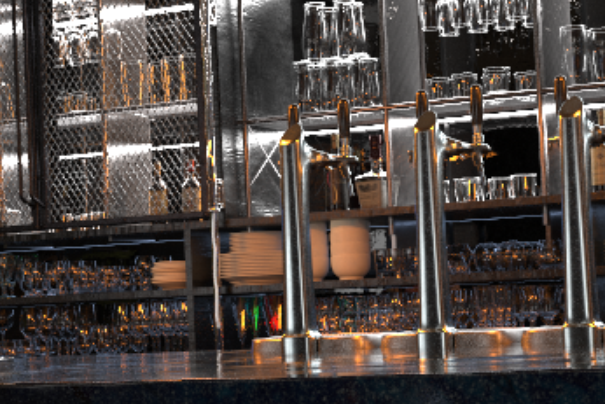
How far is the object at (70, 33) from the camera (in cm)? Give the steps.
Endpoints: (72, 2), (71, 64)
Physical span ≈ 24.3 cm
Span in pixels = √((72 − 71)² + (64 − 2)²) = 62 px
Focal length ≈ 1550 px
Depth = focal length × physical span / span in pixels = 1550 × 24.3 / 62 = 607.5 cm
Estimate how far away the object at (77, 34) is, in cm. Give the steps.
Endpoints: (75, 9), (74, 66)
Physical span ≈ 22.9 cm
Span in pixels = √((75 − 74)² + (66 − 9)²) = 57 px
Depth = focal length × physical span / span in pixels = 1550 × 22.9 / 57 = 622.7 cm
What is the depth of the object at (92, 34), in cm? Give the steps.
Endpoints: (91, 7), (91, 63)
Physical span ≈ 22.5 cm
Span in pixels = 63 − 7 = 56 px
Depth = focal length × physical span / span in pixels = 1550 × 22.5 / 56 = 622.8 cm
